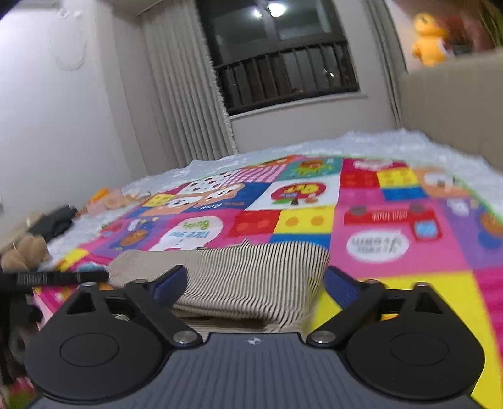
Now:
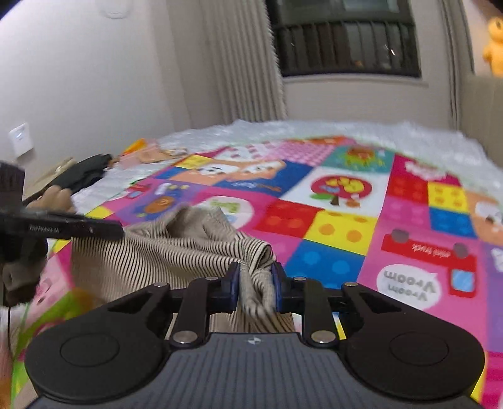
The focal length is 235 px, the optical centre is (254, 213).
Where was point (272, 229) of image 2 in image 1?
[243, 232]
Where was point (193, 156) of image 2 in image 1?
[157, 195]
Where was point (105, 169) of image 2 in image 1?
[74, 220]
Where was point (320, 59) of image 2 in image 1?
[262, 93]
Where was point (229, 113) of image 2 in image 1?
[183, 157]
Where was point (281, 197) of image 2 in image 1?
[246, 209]
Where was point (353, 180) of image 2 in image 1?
[308, 184]
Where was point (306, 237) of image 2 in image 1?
[275, 231]
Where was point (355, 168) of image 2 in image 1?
[308, 176]
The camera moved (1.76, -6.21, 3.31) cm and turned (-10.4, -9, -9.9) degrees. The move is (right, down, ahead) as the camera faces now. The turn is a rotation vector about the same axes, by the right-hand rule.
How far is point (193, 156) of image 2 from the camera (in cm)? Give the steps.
Match in image 1: (157, 195)
Lens distortion: too large to triangulate
Estimated depth ≈ 84.0 cm
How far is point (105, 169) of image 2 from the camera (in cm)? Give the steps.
Match in image 1: (74, 220)
Lens distortion: too large to triangulate
Estimated depth ≈ 105.1 cm
